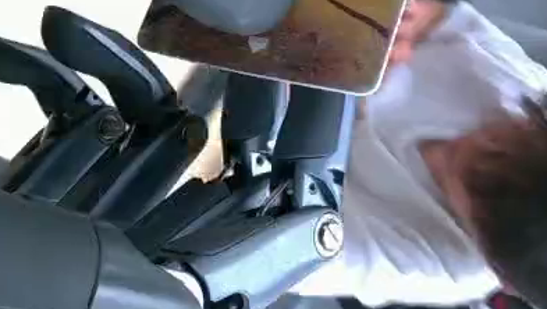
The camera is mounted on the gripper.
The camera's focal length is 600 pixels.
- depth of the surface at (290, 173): 14 centimetres
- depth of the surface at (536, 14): 250 centimetres
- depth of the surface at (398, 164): 74 centimetres
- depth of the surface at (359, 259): 67 centimetres
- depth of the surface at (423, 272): 68 centimetres
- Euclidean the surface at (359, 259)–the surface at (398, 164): 14 centimetres
